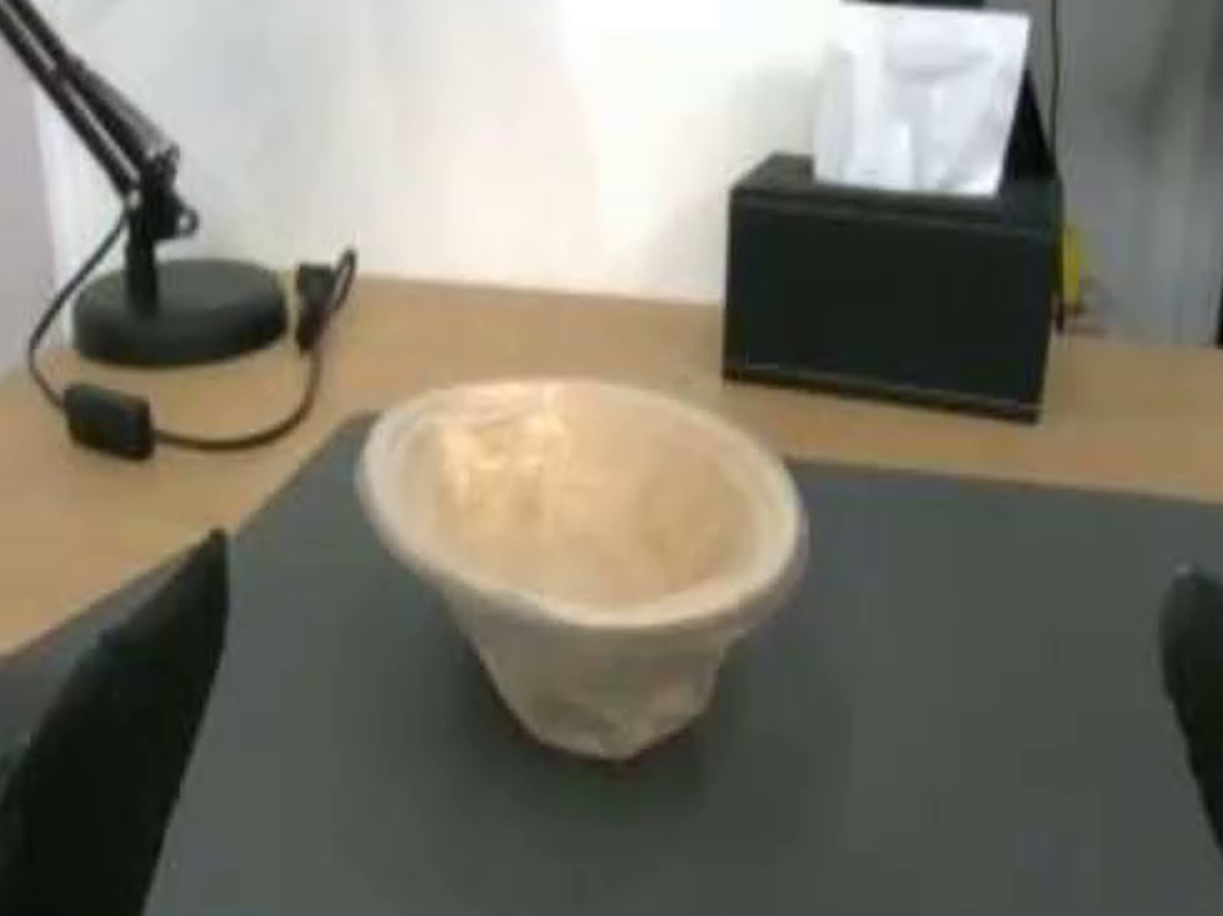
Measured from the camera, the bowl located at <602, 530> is 0.525m away.
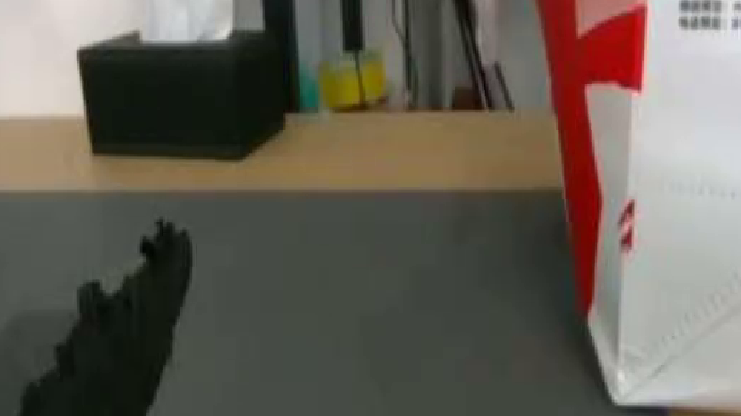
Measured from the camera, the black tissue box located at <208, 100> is 0.769m away.
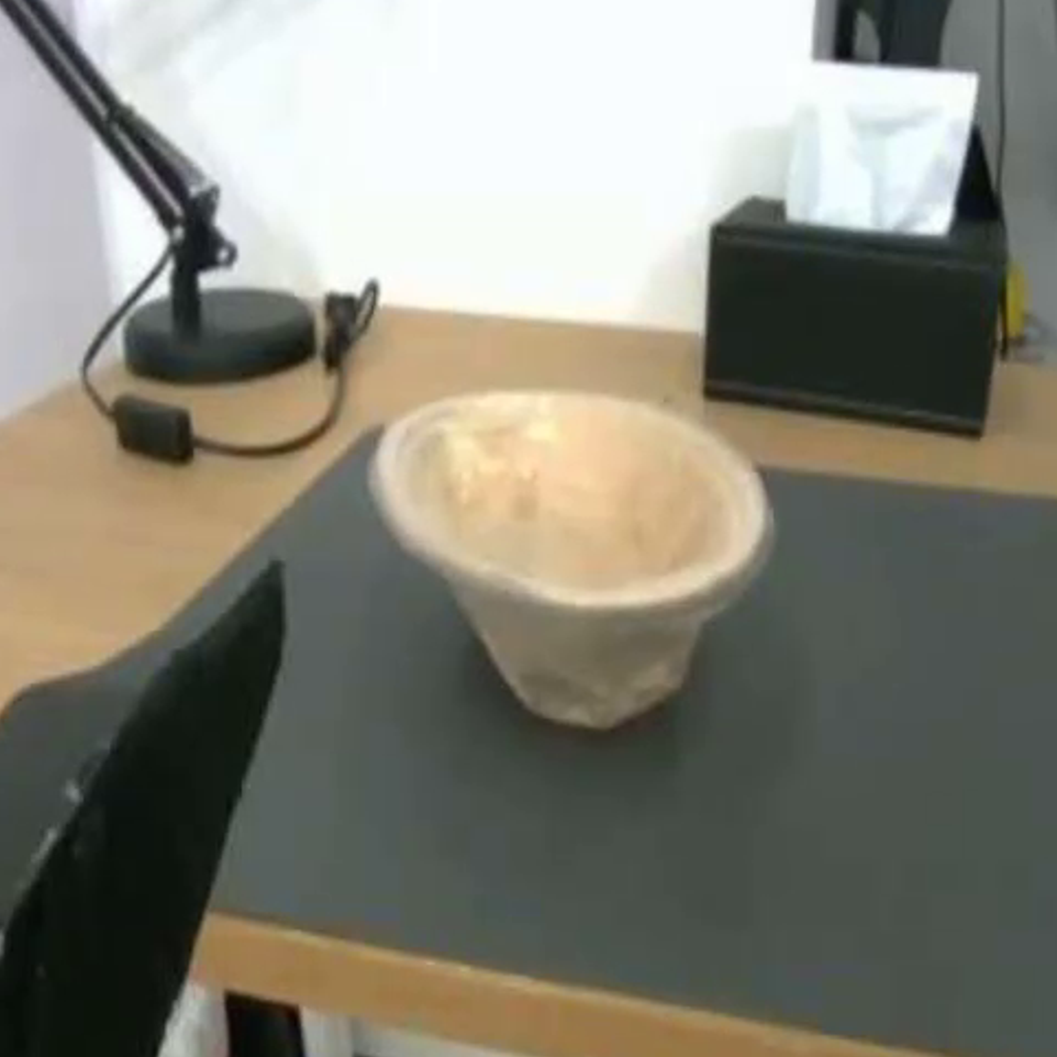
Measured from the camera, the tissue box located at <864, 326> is 0.721m away.
